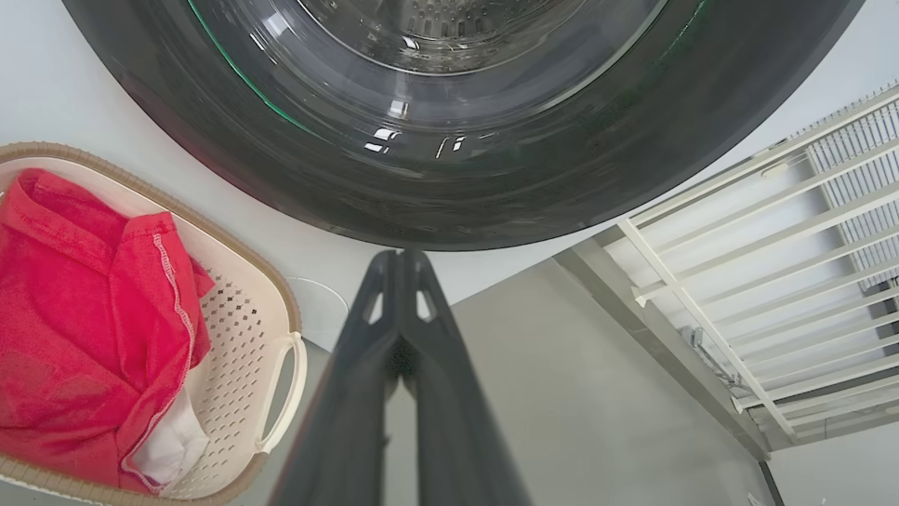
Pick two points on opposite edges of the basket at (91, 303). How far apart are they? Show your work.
True span ≈ 23.3 cm
Edge pixels: (3, 480), (151, 184)
Apparent span = √((151 - 3)² + (480 - 184)²) = 331 px
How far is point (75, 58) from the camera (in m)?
0.352
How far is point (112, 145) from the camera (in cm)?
40.6
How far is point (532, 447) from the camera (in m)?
0.871
